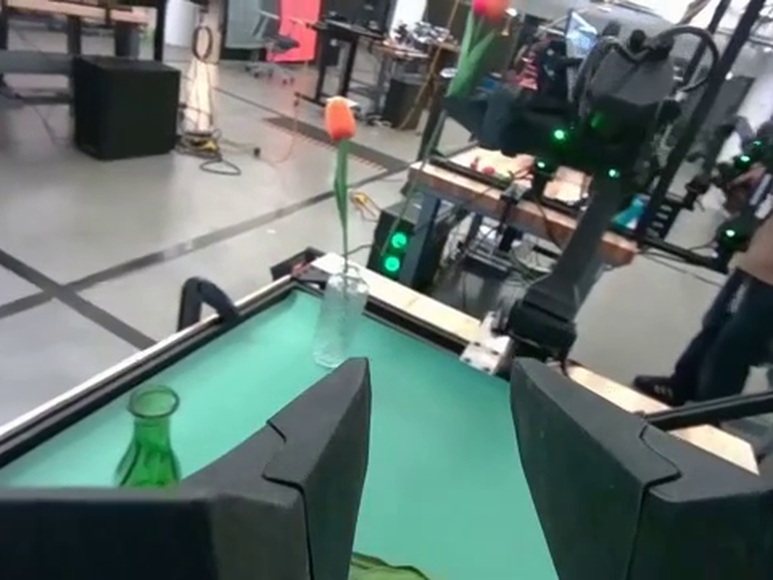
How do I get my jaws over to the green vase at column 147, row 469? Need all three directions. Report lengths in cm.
left: 21.0 centimeters, down: 21.5 centimeters, forward: 24.1 centimeters
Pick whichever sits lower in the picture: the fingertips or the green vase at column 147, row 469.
the green vase at column 147, row 469
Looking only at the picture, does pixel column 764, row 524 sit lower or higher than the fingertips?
lower
